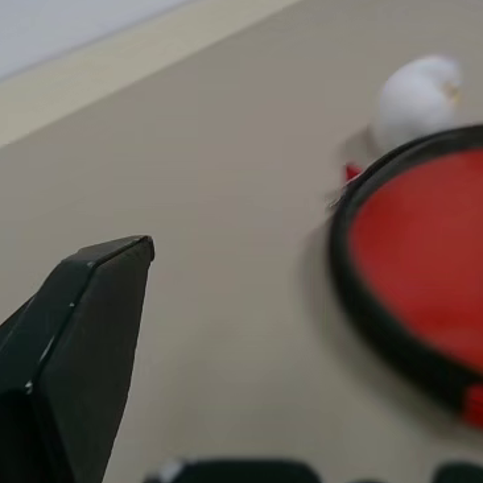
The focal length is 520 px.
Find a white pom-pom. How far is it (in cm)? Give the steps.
Position in the image: (418, 95)
Endpoints: (377, 115), (459, 83)
Size in the image = sqrt((459 - 377)**2 + (115 - 83)**2) = 88 px
Real size ~ 5.1 cm
Depth = focal length * real size / size in the image = 520 * 5.1 / 88 = 30.1 cm
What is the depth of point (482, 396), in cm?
15.9
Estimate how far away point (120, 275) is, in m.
0.08
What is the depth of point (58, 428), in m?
0.06
